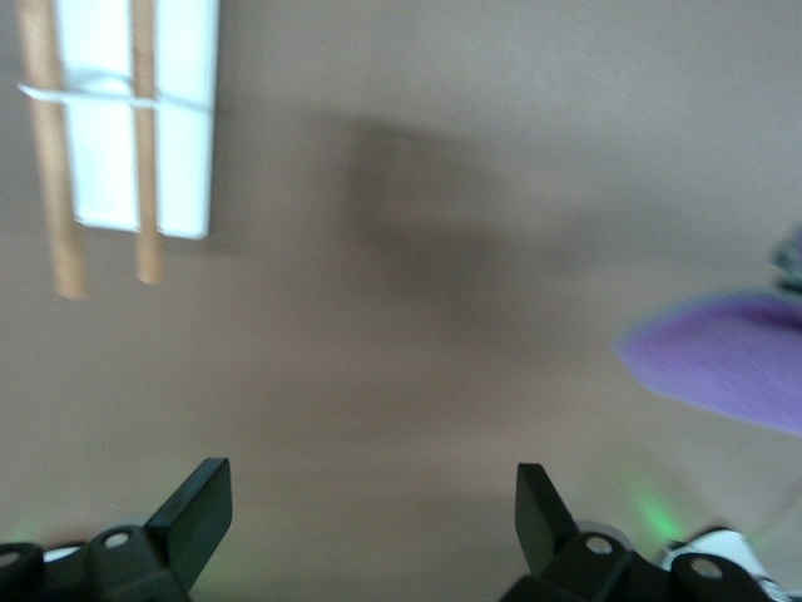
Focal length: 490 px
Getting the TCP in line with the purple towel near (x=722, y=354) takes 190mm to the right and 25mm up.
Measured from the camera, the purple towel is 273mm away.
